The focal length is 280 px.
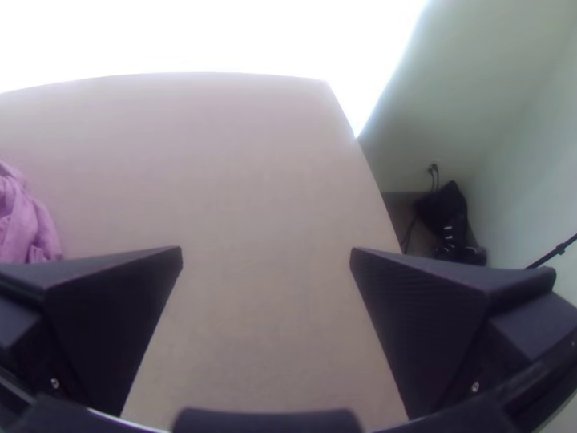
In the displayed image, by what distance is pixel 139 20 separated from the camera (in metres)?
0.50

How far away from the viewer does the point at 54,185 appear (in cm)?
28.9

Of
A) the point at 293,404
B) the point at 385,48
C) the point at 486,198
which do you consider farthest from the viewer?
the point at 486,198

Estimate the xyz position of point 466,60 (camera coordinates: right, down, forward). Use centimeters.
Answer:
(66.4, -53.2, 72.2)

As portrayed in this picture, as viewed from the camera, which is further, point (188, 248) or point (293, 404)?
point (188, 248)

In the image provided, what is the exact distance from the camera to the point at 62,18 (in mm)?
397

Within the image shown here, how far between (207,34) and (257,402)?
2.542 feet

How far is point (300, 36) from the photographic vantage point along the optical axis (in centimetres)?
63.1

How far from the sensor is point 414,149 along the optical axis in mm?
1152

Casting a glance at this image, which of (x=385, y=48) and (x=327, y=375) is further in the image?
(x=385, y=48)

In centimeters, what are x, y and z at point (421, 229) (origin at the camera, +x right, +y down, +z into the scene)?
(77.7, 9.4, 148.7)

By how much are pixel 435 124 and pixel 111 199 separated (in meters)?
1.17

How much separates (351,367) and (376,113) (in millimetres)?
891

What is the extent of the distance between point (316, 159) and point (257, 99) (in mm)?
166

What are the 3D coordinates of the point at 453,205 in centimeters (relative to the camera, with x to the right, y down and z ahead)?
(100.8, -3.7, 146.1)

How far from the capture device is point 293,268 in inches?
12.76

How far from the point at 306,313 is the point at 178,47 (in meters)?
0.71

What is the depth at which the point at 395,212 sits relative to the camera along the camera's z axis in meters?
1.50

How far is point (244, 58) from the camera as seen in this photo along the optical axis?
67.3 cm

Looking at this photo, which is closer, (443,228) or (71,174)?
(71,174)

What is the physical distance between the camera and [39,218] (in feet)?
0.80

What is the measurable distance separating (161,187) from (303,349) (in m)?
0.27

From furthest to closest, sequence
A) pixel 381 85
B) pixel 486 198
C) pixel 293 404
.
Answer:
pixel 486 198 → pixel 381 85 → pixel 293 404
